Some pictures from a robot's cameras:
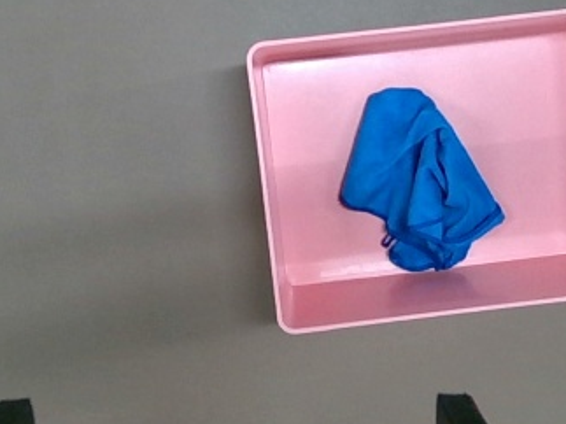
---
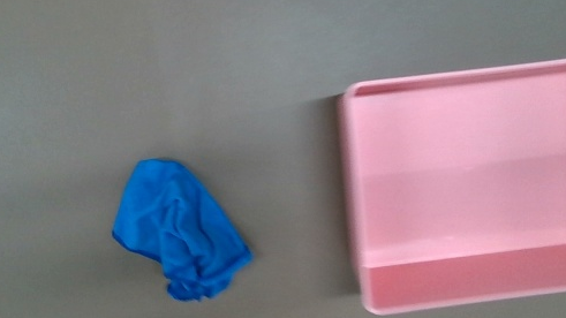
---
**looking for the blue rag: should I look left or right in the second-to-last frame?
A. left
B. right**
B.

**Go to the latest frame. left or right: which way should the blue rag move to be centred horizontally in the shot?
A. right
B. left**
A.

